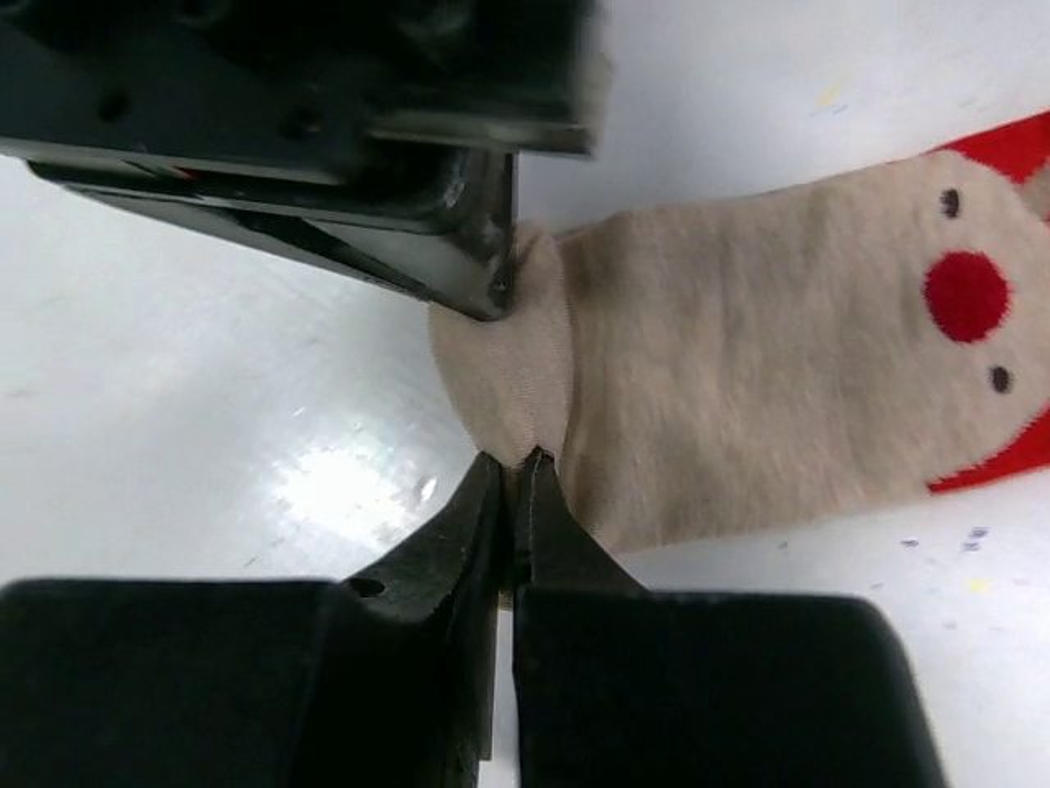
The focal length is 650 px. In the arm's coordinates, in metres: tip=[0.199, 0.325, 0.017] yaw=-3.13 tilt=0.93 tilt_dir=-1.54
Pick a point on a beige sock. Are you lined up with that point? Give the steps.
Beige sock: pixel (778, 357)
Where the gripper would land if lowered straight down: (518, 467)
Gap right in the image: about 0.062 m
Gap up in the image: about 0.026 m
Image right, in the arm's axes = (cos(yaw), sin(yaw)) = (cos(-3.13), sin(-3.13)) = (-1.000, -0.012)
Image up, in the arm's axes = (-sin(yaw), cos(yaw)) = (0.012, -1.000)
Move = gap right * image right + gap up * image up = 0.062 * (-1.000, -0.012) + 0.026 * (0.012, -1.000) = (-0.062, -0.027) m
New position = tip + move = (0.199, 0.325) + (-0.062, -0.027) = (0.137, 0.298) m
Distance to move = sqrt((-0.062)^2 + (-0.027)^2) = 0.068 m
Lined up (within 0.02 m)? 0.068 >= 0.02, so no
